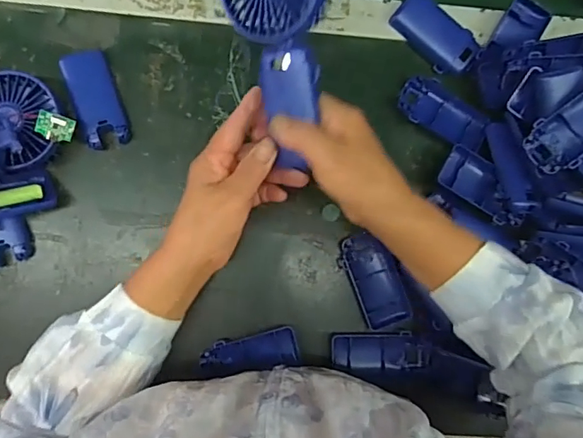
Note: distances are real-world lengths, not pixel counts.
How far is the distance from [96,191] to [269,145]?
0.195 metres

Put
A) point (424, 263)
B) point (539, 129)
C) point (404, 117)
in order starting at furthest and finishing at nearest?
1. point (404, 117)
2. point (539, 129)
3. point (424, 263)

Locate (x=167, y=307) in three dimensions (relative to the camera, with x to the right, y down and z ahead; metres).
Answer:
(-0.100, 0.071, 0.392)

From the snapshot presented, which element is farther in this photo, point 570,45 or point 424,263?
point 570,45

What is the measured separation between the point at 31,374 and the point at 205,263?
160mm

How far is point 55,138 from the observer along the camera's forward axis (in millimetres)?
434

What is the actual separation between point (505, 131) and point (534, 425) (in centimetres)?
26.9

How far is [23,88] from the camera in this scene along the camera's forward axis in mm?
434

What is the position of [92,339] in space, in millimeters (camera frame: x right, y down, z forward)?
(-155, 93, 377)

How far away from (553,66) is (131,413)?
460 mm

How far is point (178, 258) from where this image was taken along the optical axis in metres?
0.376

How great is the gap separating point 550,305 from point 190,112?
0.355 m

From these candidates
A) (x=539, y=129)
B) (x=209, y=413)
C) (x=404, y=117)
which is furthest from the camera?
(x=404, y=117)

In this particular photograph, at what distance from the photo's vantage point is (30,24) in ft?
1.548

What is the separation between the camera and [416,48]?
0.501 metres

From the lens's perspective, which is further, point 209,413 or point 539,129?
point 539,129

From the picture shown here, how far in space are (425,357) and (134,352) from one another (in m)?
0.283

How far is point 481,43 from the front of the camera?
0.499 metres

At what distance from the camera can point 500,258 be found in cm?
37.2

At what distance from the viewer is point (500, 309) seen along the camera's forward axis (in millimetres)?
365

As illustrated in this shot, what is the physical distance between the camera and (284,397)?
365 mm

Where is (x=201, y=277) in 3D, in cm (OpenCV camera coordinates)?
(-7.3, 4.7, 39.5)

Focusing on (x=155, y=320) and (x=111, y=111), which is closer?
(x=155, y=320)
